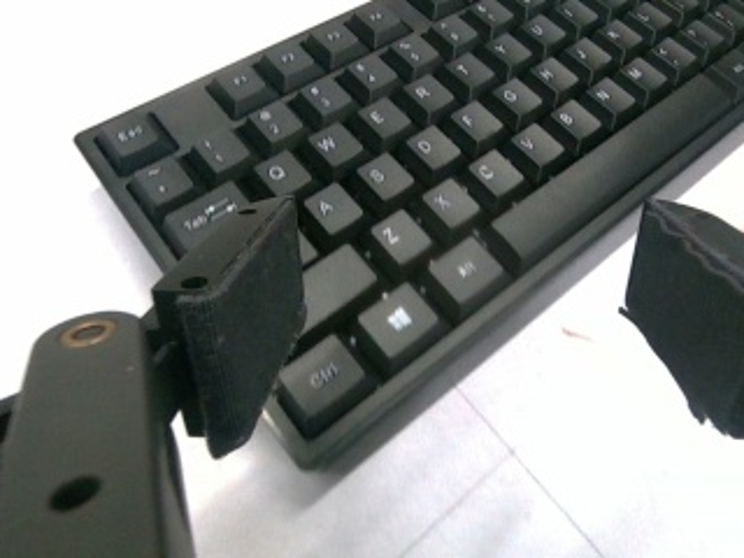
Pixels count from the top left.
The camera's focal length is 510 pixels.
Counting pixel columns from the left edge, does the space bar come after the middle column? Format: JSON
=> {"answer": "yes"}
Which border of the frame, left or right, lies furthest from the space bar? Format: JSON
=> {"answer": "left"}
